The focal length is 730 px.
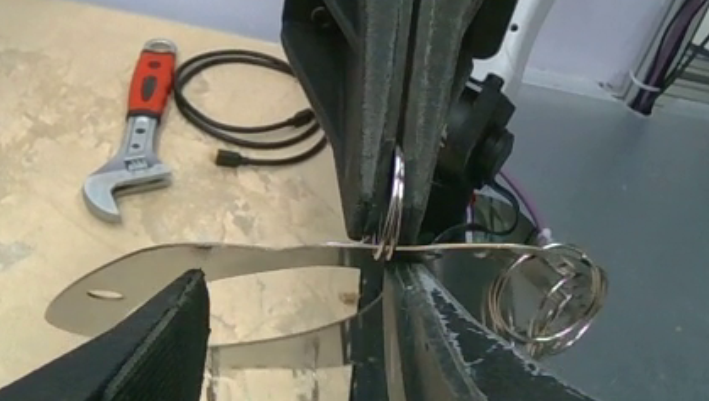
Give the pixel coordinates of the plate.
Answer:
(159,283)

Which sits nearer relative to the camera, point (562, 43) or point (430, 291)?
point (430, 291)

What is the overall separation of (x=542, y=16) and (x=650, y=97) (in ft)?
1.216

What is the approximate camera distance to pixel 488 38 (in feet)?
0.628

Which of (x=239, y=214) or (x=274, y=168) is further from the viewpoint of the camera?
(x=274, y=168)

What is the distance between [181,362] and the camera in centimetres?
11.4

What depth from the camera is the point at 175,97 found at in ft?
2.174

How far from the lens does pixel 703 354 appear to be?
0.561 m

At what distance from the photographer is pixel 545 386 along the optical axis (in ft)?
0.301

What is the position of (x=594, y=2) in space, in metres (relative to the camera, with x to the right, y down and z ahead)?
(0.259, -0.214, 0.774)

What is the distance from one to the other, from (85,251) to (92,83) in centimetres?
20.7

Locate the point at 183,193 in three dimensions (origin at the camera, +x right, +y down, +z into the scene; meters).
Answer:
(-0.137, -0.006, 0.583)

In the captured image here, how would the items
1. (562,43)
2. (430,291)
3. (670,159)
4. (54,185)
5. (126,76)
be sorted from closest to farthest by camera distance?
(430,291) → (54,185) → (126,76) → (670,159) → (562,43)

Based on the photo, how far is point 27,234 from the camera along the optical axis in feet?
1.706

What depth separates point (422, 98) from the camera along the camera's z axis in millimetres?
134

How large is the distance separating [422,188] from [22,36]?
675mm

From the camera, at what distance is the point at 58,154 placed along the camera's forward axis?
0.584 metres

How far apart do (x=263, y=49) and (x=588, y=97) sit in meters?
0.366
